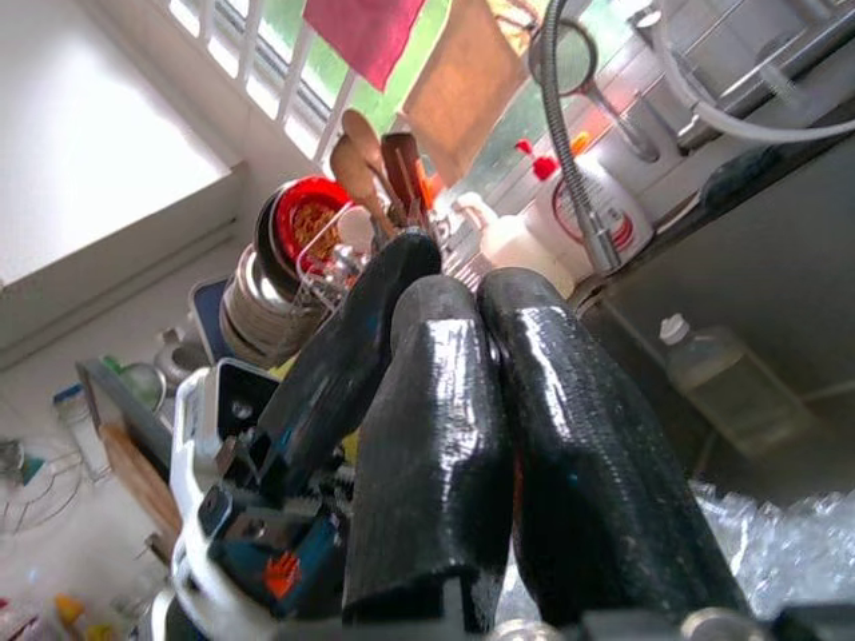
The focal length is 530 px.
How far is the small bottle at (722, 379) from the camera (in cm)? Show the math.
Actual size ≈ 16.4 cm
Endpoints: (663, 320), (784, 441)
Apparent size = sqrt((784 - 663)^2 + (441 - 320)^2) = 171 px
Depth = focal length * actual size / apparent size = 530 * 16.4 / 171 = 50.8 cm
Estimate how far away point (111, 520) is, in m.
0.85
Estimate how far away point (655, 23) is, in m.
0.47
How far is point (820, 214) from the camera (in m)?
0.44
